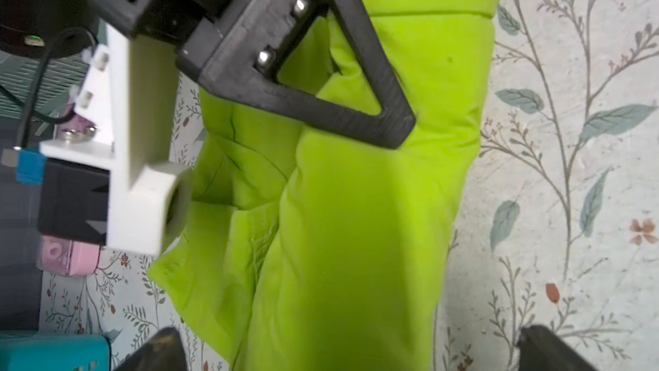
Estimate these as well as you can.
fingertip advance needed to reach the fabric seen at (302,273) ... 1.5 in.
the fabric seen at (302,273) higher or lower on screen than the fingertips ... Higher.
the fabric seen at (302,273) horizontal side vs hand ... Left.
